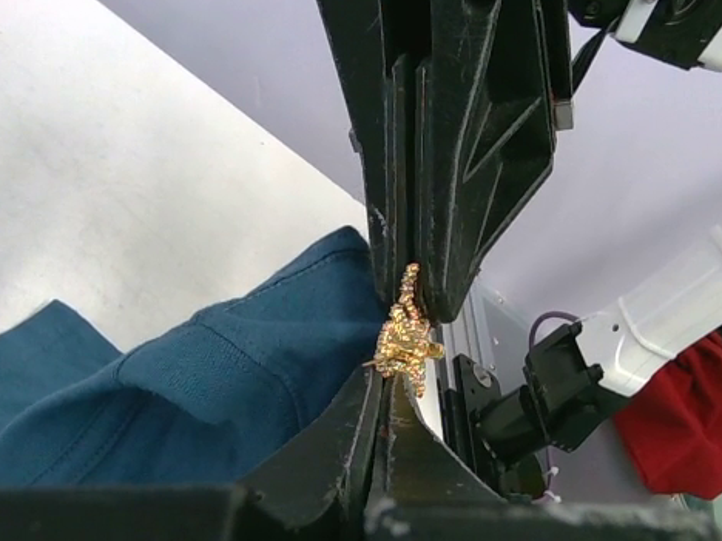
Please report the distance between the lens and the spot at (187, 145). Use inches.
about 21in

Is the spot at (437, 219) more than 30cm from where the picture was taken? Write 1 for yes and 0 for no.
0

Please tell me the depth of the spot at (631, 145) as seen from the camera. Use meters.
about 0.70m

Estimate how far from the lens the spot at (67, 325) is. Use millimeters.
about 341mm

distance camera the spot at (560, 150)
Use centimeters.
about 72cm

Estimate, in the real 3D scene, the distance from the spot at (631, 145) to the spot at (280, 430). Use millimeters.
about 667mm

